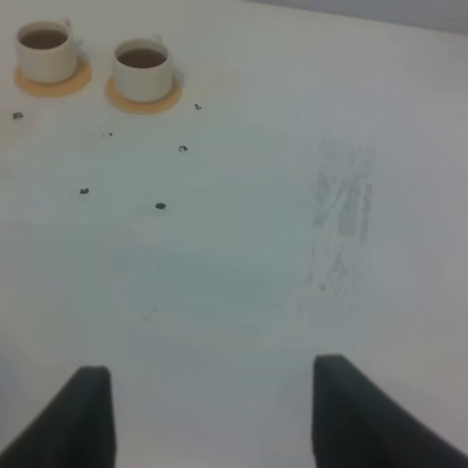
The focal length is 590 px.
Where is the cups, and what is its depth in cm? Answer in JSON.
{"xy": [47, 51], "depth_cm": 53.6}
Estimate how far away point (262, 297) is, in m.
0.420
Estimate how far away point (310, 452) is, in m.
0.348
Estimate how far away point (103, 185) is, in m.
0.491
